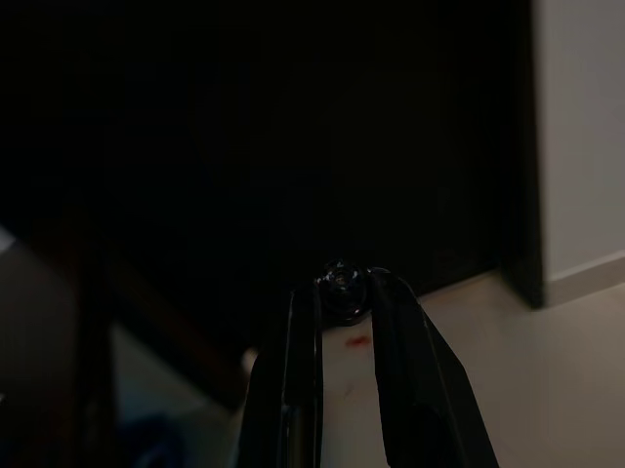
Depth comparison between pixel 385,296 and pixel 334,179: which is farther?
pixel 334,179
Pixel 599,317 is further than pixel 391,359 by how much?
~795 millimeters
Kindly provide the distance between pixel 599,317 and pixel 391,359.
~1019 millimeters
Tell me the distance between the camera and pixel 565,225.
~847 millimeters
